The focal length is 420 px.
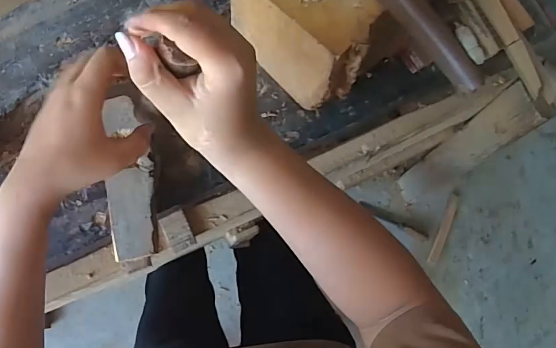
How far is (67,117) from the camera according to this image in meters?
0.25

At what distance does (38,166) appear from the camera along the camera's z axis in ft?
0.80

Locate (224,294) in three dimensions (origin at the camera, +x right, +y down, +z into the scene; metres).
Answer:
(-0.143, 0.335, 1.125)

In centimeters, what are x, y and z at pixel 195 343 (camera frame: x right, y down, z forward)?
(-11.3, 24.7, 56.2)

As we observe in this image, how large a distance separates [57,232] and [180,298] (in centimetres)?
27.3

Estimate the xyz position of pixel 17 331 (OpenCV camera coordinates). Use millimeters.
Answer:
(-187, 117, 245)

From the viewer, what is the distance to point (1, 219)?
24.6 centimetres

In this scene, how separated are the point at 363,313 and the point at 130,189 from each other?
28.8cm

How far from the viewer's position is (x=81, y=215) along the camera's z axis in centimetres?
45.8

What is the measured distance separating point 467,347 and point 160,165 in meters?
0.38

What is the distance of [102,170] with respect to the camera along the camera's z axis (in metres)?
0.27

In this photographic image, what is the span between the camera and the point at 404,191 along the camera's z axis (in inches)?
50.32

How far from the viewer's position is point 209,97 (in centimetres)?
23.5

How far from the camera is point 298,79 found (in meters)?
0.49

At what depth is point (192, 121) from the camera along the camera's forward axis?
0.24 metres
